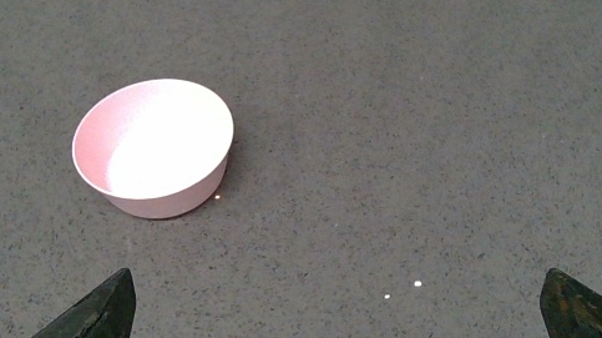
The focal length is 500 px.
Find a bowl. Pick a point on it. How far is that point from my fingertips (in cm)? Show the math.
Where the fingertips would meet: at (326, 281), depth ≈ 10.0 cm
Bowl: at (152, 145), depth ≈ 42.7 cm
Ahead = object depth - fingertip depth = 42.7 - 10.0 = 32.7 cm
Right of the fingertips ≈ -12.4 cm
Down from the fingertips ≈ -4.3 cm
Distance = √(ahead² + right² + down²) = √(32.7² + (-12.4)² + (-4.3)²) = 35.2 cm
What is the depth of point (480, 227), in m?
0.38
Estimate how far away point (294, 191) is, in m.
0.40
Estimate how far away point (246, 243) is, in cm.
36.7
